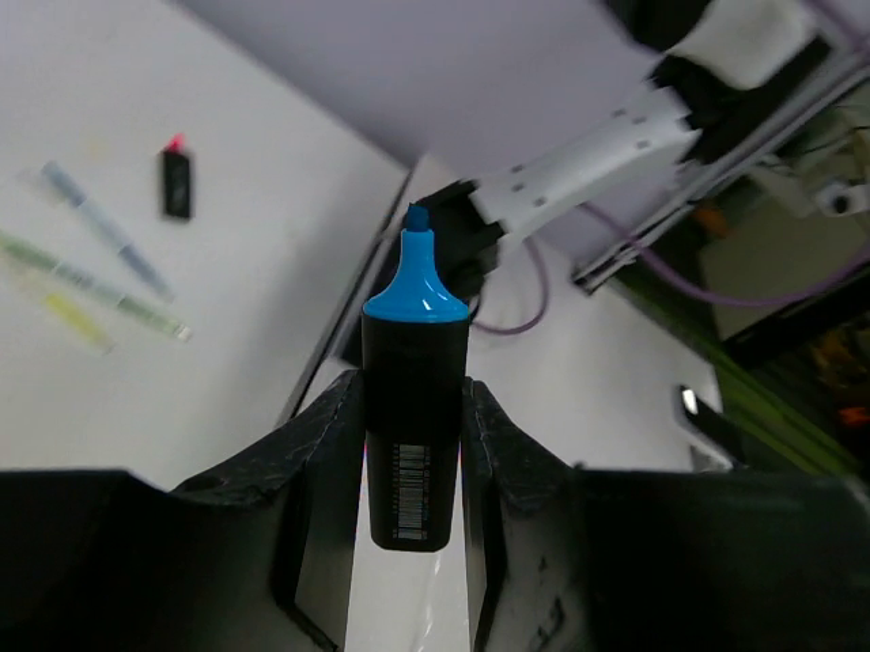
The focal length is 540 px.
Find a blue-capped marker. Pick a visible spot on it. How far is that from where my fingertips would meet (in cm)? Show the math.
Where the fingertips would meet: at (413, 390), depth ~ 14.9 cm
Blue-capped marker: at (415, 322), depth ~ 13.2 cm
Forward = object depth - fingertip depth = 13.2 - 14.9 = -1.7 cm
Right of the fingertips ~ 0.1 cm
Down from the fingertips ~ -1.9 cm
Distance = sqrt(forward**2 + right**2 + down**2) = sqrt((-1.7)**2 + 0.1**2 + (-1.9)**2) = 2.6 cm
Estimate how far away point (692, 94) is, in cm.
43.5
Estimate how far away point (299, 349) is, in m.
0.463
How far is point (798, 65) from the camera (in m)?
0.397
